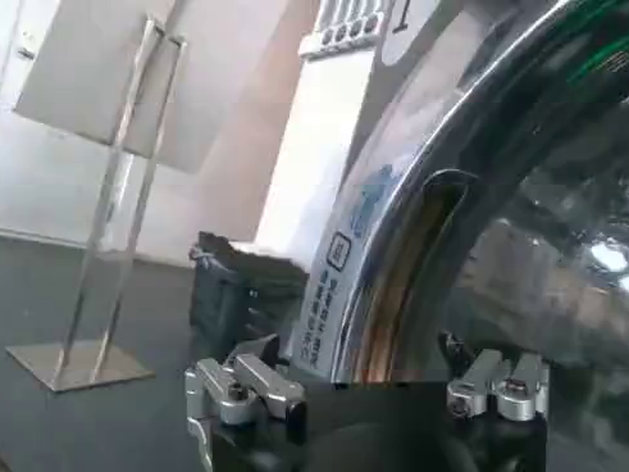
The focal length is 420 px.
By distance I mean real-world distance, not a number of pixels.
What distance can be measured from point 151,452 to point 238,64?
1.206 meters

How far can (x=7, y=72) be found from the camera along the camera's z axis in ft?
7.965

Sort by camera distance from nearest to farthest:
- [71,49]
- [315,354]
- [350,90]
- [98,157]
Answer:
[315,354] → [71,49] → [350,90] → [98,157]

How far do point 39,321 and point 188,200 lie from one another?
5.298 feet

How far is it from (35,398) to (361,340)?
3.717 feet

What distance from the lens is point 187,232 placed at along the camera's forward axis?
10.107ft

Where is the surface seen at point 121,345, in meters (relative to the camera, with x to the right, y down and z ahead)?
(-0.671, 0.381, 1.489)

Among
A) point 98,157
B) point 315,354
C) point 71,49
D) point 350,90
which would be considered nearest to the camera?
point 315,354

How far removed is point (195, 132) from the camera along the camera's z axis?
1.454 meters

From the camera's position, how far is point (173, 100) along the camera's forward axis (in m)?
1.359

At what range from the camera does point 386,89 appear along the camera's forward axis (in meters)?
0.305

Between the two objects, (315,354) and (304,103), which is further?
(304,103)

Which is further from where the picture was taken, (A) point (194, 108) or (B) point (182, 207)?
(B) point (182, 207)

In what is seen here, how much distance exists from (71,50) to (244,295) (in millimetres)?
829

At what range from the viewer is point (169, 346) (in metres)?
1.580

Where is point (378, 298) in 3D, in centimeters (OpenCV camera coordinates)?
(3.6, 3.5, 23.2)

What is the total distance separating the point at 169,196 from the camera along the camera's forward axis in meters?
2.950

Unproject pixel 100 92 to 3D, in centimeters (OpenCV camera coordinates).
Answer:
(-59.2, -39.6, 120.0)

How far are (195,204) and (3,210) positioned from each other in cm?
109.9

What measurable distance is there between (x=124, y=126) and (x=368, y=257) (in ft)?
3.937

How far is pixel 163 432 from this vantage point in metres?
1.027

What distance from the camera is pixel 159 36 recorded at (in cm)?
126.0

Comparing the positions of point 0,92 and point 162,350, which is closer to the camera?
point 162,350
